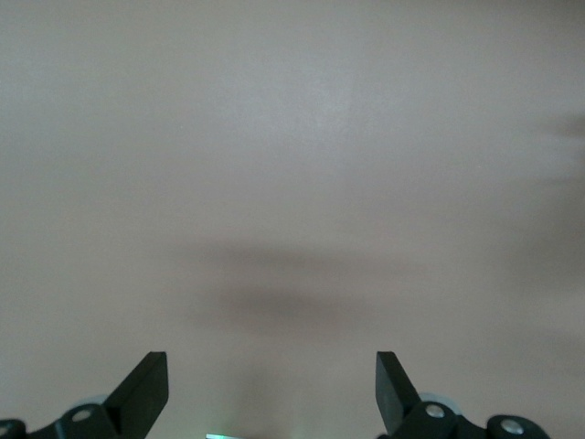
Input: Which of these two is further from the camera: the surface at x=406, y=91, the surface at x=7, y=313?
1: the surface at x=406, y=91 2: the surface at x=7, y=313
Output: 2
Input: Checking: how far is the surface at x=7, y=313 from the surface at x=310, y=118?
1: 25.4 in 2: 51.3 in
Output: 1
Input: From the camera's point of view, is the surface at x=310, y=118 more than 10 in away?
1: Yes 2: No
Output: 1
Input: Please compute the straight-line distance between the surface at x=381, y=194 and the surface at x=323, y=16.
1: 6.1 in 2: 11.5 in 3: 3.2 in
Output: 2
Input: Calculate the distance from the surface at x=23, y=92 to the surface at x=406, y=91.
1: 12.8 in 2: 6.7 in 3: 46.7 in 4: 24.5 in
Output: 4
